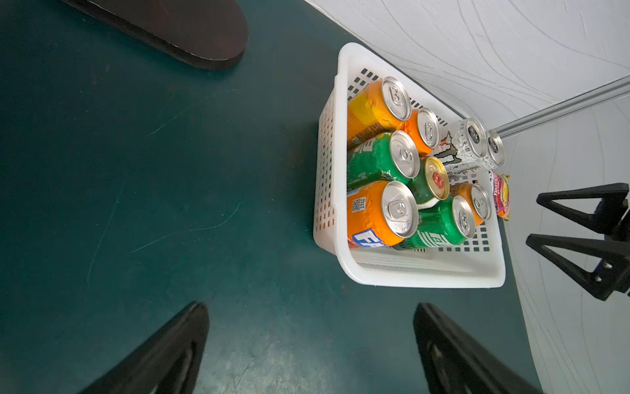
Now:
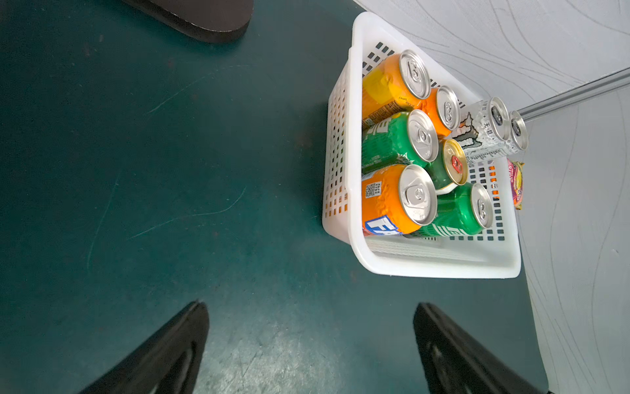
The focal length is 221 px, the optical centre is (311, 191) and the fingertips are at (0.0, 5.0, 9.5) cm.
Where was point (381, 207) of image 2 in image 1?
[365, 220]
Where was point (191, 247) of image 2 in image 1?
[187, 261]
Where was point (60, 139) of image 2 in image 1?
[67, 161]
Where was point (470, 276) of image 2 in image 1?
[455, 286]
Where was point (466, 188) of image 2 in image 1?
[448, 202]
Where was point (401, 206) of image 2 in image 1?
[384, 220]
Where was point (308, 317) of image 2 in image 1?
[300, 329]
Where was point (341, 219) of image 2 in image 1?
[329, 232]
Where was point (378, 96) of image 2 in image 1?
[363, 118]
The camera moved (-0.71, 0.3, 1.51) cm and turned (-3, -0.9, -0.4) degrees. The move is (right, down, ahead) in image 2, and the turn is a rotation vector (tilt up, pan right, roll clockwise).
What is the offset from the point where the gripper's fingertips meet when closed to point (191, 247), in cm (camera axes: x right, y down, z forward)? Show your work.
In image 1: (187, 261)
Lens distortion: small
Corrected for the turn = (187, 261) rotated by (3, 0.9, 0.4) degrees = (193, 247)
Parallax in x = 193 - 191 = 2 px, too small to triangulate
Depth ≈ 20.6 cm
Right of the camera ≈ -11.2 cm
Down from the camera ≈ 4.9 cm
Offset = (right, down, depth) - fingertips = (-11.2, 4.9, 20.6) - (0.0, 5.0, 9.5) = (-11.2, -0.1, 11.1) cm
Between the fingers? no
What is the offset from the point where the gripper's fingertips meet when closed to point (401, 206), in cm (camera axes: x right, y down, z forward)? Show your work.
In image 1: (384, 220)
Lens distortion: small
Corrected for the turn = (384, 220) rotated by (3, 0.9, 0.4) degrees = (387, 209)
Parallax in x = 387 - 401 = -14 px
Pixels from centre = 387 - 311 = 76 px
Depth = (focal length × move right - pixels from centre × move ahead) / parallax = (221 × (-0.71) - 76 × 1.51) / (-14) = (-156.91 - 114.76) / (-14) = -271.67 / (-14) = 19.4 cm
Right of the camera = (x - centre x) × depth / focal length = (401 - 311) × 19.4 / 221 = 7.9 cm
Down from the camera = (y - centre y) × depth / focal length = (206 - 191) × 19.4 / 221 = 1.3 cm
Offset = (right, down, depth) - fingertips = (7.9, 1.3, 19.4) - (0.0, 5.0, 9.5) = (7.9, -3.7, 9.9) cm
Between the fingers? no
